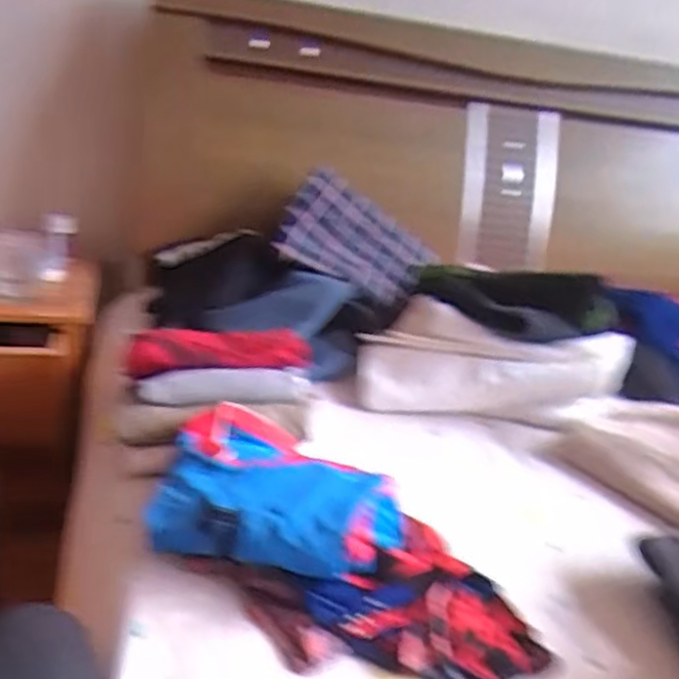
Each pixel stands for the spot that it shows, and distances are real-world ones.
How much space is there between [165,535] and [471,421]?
1.818ft

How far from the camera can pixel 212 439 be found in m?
0.825

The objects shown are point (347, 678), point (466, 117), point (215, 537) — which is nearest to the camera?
point (347, 678)

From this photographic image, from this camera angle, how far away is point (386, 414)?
112.1cm

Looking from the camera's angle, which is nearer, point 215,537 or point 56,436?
point 215,537

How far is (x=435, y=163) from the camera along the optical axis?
1518 mm

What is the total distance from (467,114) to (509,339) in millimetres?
570

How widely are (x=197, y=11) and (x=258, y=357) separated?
2.185ft

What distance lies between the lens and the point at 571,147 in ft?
4.859

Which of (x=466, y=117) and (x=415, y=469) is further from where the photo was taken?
(x=466, y=117)

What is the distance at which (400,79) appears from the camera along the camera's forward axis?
4.768ft

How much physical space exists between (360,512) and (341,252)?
0.689 m

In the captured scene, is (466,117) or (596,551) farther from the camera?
(466,117)

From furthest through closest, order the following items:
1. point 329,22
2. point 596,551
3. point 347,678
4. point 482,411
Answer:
1. point 329,22
2. point 482,411
3. point 596,551
4. point 347,678

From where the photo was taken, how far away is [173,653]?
620mm

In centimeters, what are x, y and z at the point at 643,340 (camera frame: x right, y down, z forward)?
(59.3, 0.3, 139.6)

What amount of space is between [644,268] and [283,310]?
884 millimetres

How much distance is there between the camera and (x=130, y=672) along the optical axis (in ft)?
1.938

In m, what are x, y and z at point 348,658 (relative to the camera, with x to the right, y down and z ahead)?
(0.009, 0.293, 0.655)

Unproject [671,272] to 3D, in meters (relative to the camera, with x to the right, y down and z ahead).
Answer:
(0.755, -0.152, 1.625)

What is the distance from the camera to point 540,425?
1099mm

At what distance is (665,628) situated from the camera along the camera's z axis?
29.52 inches

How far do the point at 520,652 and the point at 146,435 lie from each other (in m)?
0.489
